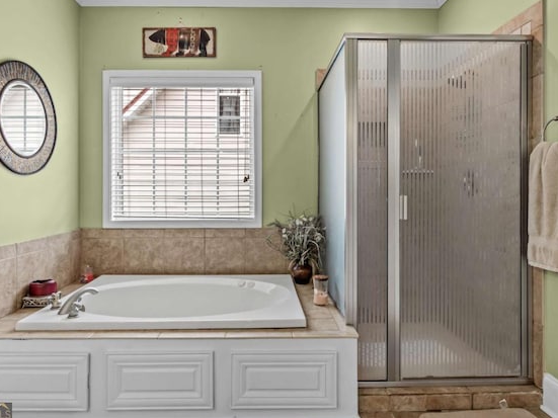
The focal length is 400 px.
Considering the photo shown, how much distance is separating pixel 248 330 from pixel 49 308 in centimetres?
117

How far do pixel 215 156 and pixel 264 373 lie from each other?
179 cm

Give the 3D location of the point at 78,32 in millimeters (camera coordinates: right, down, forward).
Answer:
(-1580, -1388, 3105)

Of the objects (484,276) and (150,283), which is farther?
(150,283)

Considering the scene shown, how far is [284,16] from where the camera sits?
10.4 feet

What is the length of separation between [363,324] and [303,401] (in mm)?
500

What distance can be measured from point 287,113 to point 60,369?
7.50ft

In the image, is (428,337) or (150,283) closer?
(428,337)

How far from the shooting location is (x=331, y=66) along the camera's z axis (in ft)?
8.69

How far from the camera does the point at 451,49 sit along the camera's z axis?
2.15m

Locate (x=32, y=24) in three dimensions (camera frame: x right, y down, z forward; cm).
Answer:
(-157, -118, 251)

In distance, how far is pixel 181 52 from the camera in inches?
123

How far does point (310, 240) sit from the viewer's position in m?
2.90

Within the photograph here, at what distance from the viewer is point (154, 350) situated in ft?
6.46

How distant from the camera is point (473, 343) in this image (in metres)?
2.18

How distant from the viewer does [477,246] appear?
2.18 metres

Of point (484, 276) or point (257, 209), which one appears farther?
point (257, 209)

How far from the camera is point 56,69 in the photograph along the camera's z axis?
9.12 feet

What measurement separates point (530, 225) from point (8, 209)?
287cm

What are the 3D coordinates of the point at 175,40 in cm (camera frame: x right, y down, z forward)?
(-81, -132, 312)

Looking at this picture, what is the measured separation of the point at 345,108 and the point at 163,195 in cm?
171
